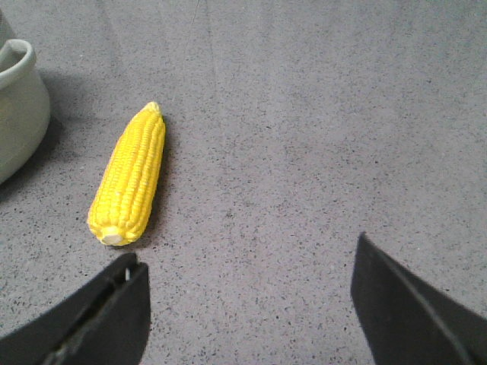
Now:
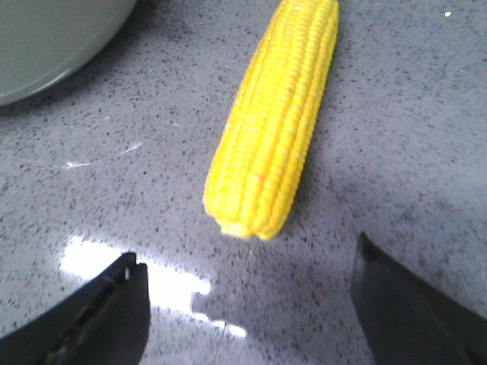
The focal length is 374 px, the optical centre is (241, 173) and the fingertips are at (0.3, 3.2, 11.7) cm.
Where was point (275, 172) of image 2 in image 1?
[131, 191]
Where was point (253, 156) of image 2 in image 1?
[114, 185]
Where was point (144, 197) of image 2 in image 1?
[49, 250]
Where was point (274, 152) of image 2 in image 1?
[128, 181]
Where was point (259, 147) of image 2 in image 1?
[119, 180]
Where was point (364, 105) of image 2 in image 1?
[192, 167]
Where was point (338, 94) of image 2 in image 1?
[176, 166]
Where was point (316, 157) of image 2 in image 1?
[168, 198]
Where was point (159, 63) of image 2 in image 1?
[58, 175]
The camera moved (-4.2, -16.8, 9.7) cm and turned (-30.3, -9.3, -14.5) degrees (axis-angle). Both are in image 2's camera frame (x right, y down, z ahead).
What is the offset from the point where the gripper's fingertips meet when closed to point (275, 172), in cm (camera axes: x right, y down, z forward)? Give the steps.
Match in image 1: (131, 191)
Lens distortion: small
Without the rotation = (131, 191) rotated by (30.3, 9.3, 14.5) degrees = (211, -42)
Parallax in y = -42 - 172 = -214 px
Pixels from centre = -42 - 173 = -215 px
Depth = (focal length * move down - pixels from centre * move ahead) / parallax = (374 * (-16.8) - (-215) * 9.7) / (-214) = (-6283.2 - (-2085.5)) / (-214) = -4197.7 / (-214) = 19.6 cm
Right of the camera = (x - centre x) * depth / focal length = (275 - 241) * 19.6 / 374 = 1.8 cm
Down from the camera = (y - centre y) * depth / focal length = (172 - 173) * 19.6 / 374 = -0.1 cm
From the fingertips = (right, down, depth) - fingertips = (1.8, -0.1, 19.6) - (0.3, 3.2, 11.7) = (1.5, -3.3, 7.9) cm
If I closed now, would that point be between the fingertips? no
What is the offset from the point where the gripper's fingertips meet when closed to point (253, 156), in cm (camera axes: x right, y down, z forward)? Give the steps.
Match in image 1: (114, 185)
Lens distortion: small
Without the rotation = (114, 185) rotated by (30.3, 9.3, 14.5) degrees = (194, -54)
Parallax in y = -54 - 156 = -210 px
Pixels from centre = -54 - 173 = -227 px
Depth = (focal length * move down - pixels from centre * move ahead) / parallax = (374 * (-16.8) - (-227) * 9.7) / (-210) = (-6283.2 - (-2201.9)) / (-210) = -4081.3 / (-210) = 19.4 cm
Right of the camera = (x - centre x) * depth / focal length = (253 - 241) * 19.4 / 374 = 0.6 cm
Down from the camera = (y - centre y) * depth / focal length = (156 - 173) * 19.4 / 374 = -0.9 cm
From the fingertips = (right, down, depth) - fingertips = (0.6, -0.9, 19.4) - (0.3, 3.2, 11.7) = (0.3, -4.1, 7.7) cm
If I closed now, would that point be between the fingertips? no
